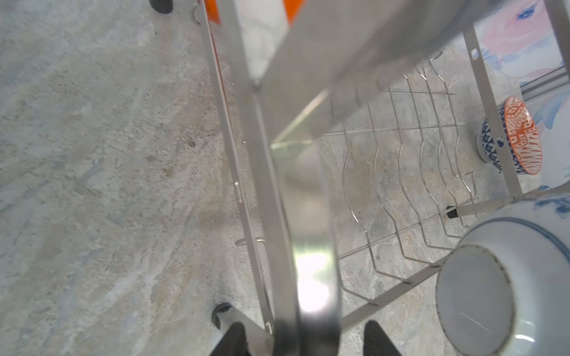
Input: When you look at this picture and think about how far things are from the camera, which would you say is nearer, pixel column 182, row 185 or pixel column 530, row 67?
Output: Pixel column 182, row 185
Input: Is pixel column 441, row 339 farther from the camera than pixel column 179, row 249, or is it the other way around?
Output: Pixel column 441, row 339
Input: From the camera's point of view, is pixel column 121, row 236 or pixel column 550, row 180 farther away?
Output: Pixel column 550, row 180
Input: Check: pixel column 135, row 267 nearer than 0.1 m to camera?
Output: No
Input: How much distance lies between pixel column 135, row 267 and pixel column 121, row 236, point to point?
Output: Approx. 0.020 m
